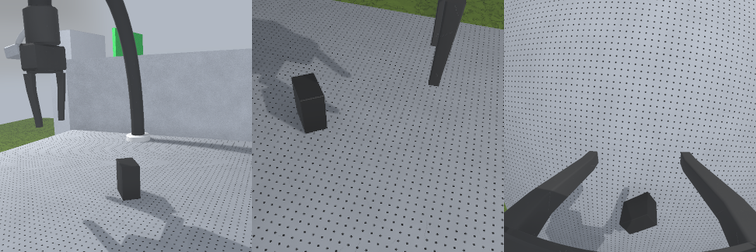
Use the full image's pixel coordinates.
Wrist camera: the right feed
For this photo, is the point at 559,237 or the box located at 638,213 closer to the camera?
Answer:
The box located at 638,213 is nearer.
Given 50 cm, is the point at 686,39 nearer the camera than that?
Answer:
yep
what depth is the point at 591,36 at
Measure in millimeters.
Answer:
Maybe 269 mm.
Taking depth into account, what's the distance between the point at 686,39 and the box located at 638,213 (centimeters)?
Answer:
Around 32.0 cm.
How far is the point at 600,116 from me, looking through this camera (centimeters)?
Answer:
Estimated at 30.6 cm.
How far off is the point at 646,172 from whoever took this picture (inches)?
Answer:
12.8 in or so.
